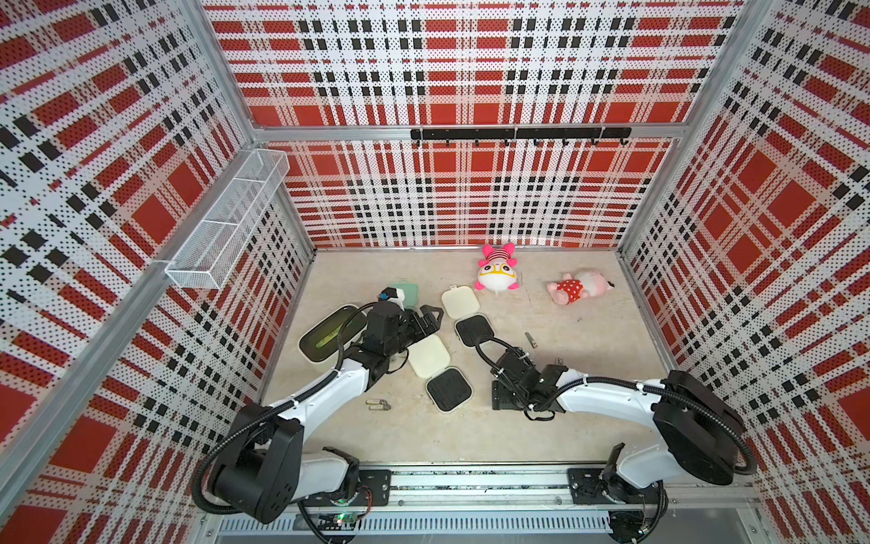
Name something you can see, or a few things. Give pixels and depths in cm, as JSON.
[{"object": "pink strawberry plush toy", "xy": [569, 291], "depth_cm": 103.1}, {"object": "aluminium base rail", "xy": [398, 504], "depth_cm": 73.2}, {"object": "black hook rail", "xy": [447, 134], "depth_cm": 89.3}, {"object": "pink owl plush toy", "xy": [497, 272], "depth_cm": 106.8}]
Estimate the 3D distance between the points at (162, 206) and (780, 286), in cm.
124.9
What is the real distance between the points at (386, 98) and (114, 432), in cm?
87.7
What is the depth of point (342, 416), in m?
0.85
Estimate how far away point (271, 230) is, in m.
1.04
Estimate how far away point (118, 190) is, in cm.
56.3
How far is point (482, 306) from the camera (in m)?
1.07
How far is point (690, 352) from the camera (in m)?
0.94
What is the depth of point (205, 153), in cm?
76.4
